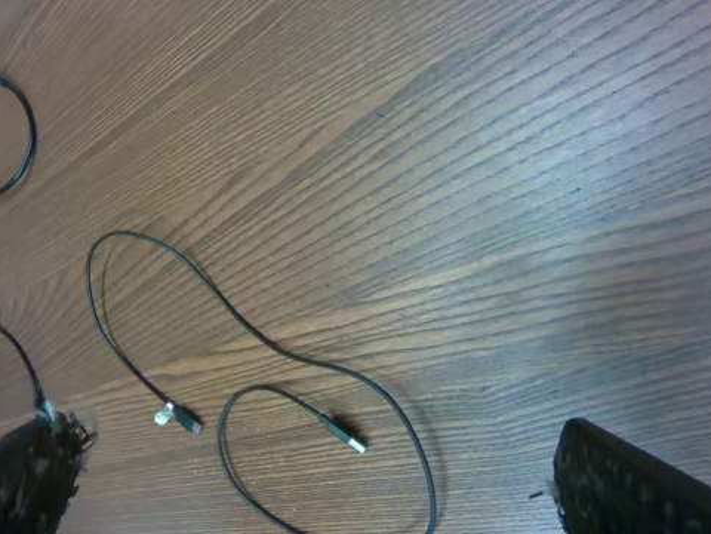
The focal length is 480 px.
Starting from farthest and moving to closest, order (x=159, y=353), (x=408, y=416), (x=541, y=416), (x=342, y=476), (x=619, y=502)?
(x=159, y=353) > (x=342, y=476) > (x=408, y=416) > (x=541, y=416) > (x=619, y=502)

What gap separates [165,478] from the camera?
1.368ft

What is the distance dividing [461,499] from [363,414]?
0.080 metres

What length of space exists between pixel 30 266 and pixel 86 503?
9.85 inches

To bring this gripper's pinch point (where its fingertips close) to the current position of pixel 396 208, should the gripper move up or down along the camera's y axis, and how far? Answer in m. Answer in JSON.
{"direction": "up", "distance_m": 0.072}

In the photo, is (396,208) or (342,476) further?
(342,476)

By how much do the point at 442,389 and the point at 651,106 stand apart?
0.630 feet

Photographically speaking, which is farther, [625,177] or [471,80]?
[471,80]

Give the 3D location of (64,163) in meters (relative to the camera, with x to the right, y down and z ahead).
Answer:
(-0.281, -0.099, 0.443)

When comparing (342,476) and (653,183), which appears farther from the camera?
(342,476)

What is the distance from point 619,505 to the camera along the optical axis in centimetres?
7.9

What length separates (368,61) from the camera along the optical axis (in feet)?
1.014

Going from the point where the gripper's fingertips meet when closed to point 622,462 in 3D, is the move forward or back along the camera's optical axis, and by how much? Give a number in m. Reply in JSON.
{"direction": "back", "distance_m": 0.017}

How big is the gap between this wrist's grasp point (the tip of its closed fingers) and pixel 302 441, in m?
0.276

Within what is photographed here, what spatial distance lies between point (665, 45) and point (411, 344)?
0.209 metres

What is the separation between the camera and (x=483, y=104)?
0.282 m

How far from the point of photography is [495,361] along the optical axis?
0.291 meters

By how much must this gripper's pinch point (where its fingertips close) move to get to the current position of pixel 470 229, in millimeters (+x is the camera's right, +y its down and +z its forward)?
(74, -57, 196)

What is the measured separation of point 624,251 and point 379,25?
0.196m

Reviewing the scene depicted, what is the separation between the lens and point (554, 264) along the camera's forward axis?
27.3 cm

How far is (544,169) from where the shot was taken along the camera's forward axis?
0.272m

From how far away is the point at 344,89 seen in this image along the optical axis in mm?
317

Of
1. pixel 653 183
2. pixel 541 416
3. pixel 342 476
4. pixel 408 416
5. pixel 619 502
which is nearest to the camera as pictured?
pixel 619 502

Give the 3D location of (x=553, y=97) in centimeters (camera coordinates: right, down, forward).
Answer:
(10.7, -9.2, 26.7)

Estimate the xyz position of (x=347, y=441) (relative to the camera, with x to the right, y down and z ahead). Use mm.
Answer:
(-6, 119, 329)

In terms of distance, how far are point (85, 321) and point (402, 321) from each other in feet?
1.050

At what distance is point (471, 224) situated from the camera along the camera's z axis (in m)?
0.290
